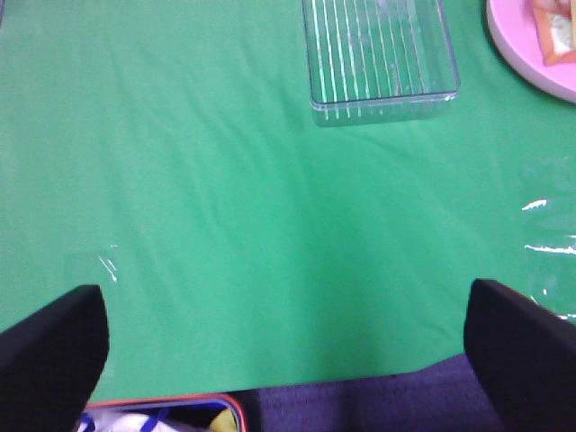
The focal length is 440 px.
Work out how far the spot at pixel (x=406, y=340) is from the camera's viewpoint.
The camera is 37.1 cm from the spot at pixel (x=406, y=340).
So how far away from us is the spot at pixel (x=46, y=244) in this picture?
About 41.2 cm from the camera.
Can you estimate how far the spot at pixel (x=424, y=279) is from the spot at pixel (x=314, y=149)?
15.6 cm
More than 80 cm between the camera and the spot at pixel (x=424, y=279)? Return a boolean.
false
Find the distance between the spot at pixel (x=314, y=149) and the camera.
It's roughly 43.3 cm from the lens.
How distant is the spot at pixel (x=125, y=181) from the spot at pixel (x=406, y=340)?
29.4 cm or so.
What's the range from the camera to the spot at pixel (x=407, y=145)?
Looks like 43.2 cm.
